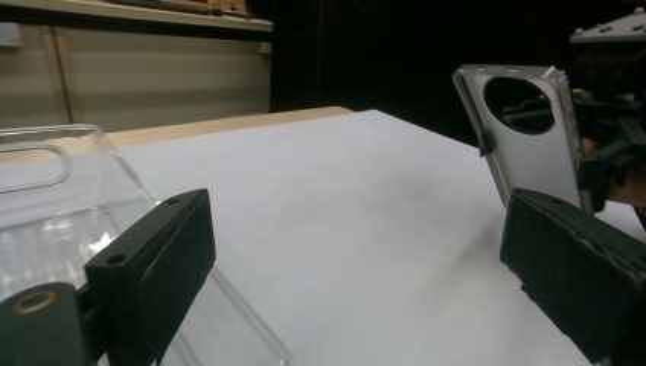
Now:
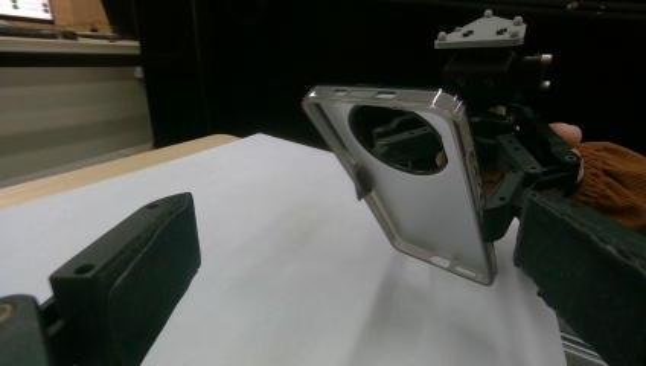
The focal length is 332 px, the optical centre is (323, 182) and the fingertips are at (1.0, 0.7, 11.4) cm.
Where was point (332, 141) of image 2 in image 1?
[469, 106]
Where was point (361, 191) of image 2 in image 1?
[484, 150]
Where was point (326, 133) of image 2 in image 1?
[465, 100]
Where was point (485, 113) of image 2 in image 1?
[611, 99]
